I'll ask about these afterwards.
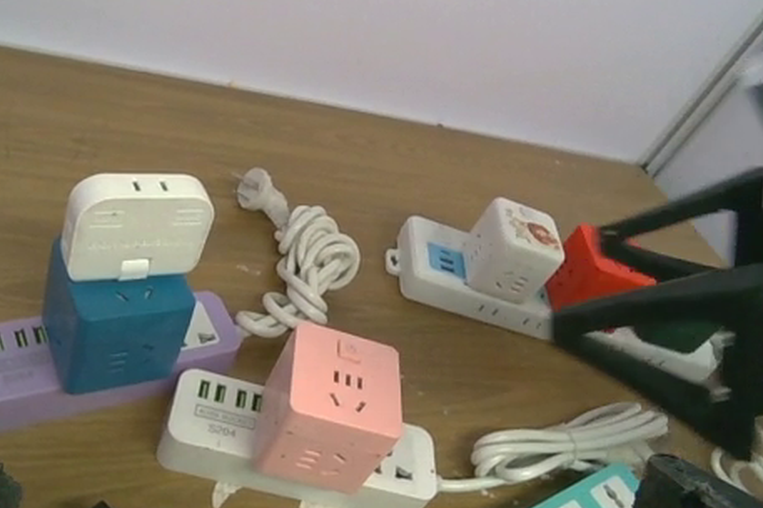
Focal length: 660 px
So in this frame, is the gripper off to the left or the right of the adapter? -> right
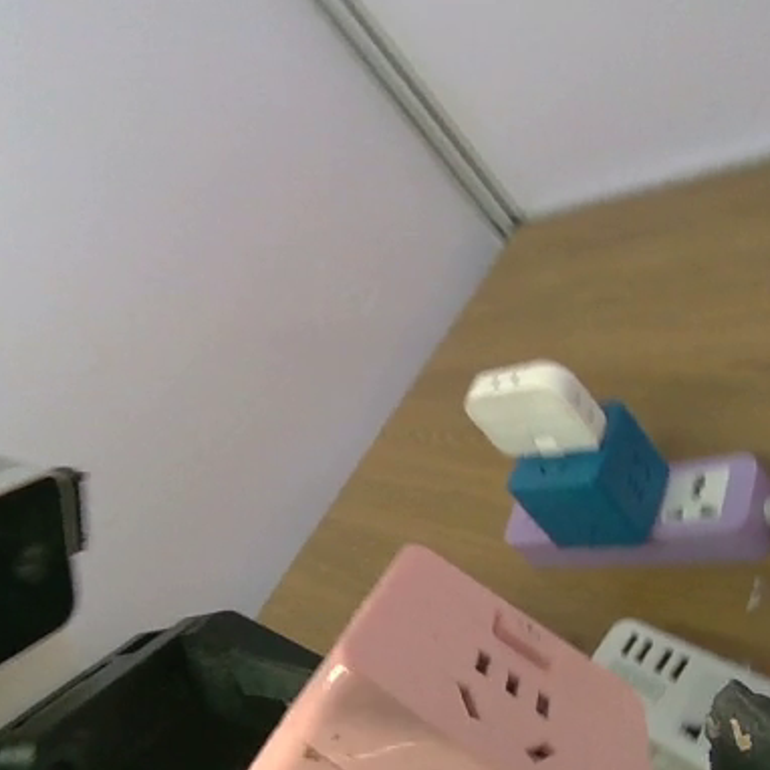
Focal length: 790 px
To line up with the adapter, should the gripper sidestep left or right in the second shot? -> right
